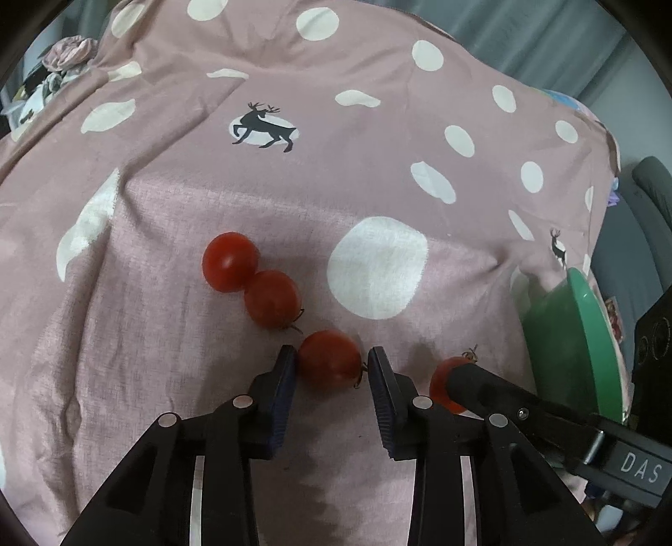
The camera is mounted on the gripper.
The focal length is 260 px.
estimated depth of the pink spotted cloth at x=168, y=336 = 0.103m
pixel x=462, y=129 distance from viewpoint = 0.364m
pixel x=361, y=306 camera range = 0.154m
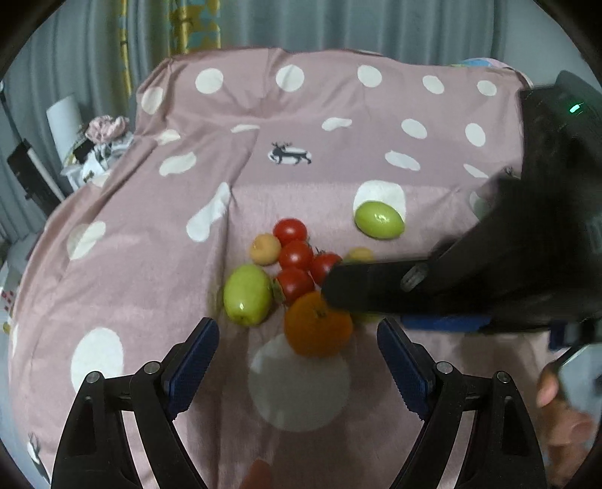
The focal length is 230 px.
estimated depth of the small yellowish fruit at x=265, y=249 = 0.187m
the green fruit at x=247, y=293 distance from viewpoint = 0.146m
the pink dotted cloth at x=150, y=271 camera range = 0.185m
